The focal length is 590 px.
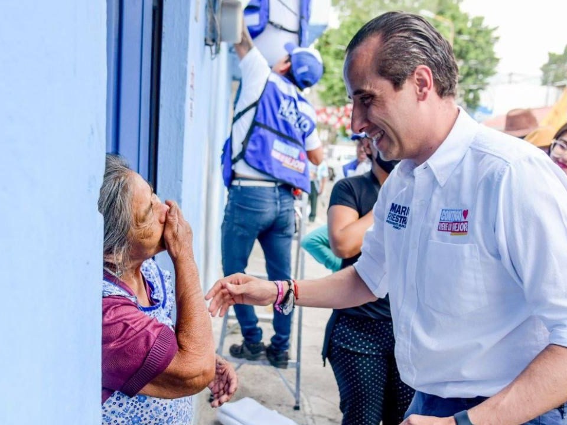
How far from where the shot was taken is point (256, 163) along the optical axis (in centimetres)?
400

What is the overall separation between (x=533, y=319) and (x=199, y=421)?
2.86 meters

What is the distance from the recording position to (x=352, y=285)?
2.09 metres

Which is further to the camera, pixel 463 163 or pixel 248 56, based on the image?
pixel 248 56

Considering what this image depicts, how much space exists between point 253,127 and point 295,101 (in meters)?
0.38

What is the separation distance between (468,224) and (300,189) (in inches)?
112

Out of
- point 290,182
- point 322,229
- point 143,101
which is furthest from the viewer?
point 290,182

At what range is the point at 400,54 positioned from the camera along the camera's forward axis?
1485 mm

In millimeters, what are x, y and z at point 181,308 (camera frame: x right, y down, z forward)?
(-302, 285, 1760)

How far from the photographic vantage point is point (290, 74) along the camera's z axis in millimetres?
4256

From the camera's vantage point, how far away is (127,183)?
5.92 feet

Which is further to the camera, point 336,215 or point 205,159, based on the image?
point 205,159

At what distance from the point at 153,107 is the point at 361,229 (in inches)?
45.2

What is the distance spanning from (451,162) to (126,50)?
1.63 metres

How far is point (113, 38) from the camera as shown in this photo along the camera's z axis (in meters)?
2.44

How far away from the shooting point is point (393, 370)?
2649mm

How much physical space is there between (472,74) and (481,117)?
1036 centimetres

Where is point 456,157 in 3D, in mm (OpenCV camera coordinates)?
(456, -145, 1524)

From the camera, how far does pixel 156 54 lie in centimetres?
280

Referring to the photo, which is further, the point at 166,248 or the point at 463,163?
the point at 166,248

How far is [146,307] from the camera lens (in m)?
1.91

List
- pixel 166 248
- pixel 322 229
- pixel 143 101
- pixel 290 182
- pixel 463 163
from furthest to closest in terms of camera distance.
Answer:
pixel 290 182, pixel 322 229, pixel 143 101, pixel 166 248, pixel 463 163

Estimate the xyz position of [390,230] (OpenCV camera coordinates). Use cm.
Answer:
(33, 6, 178)
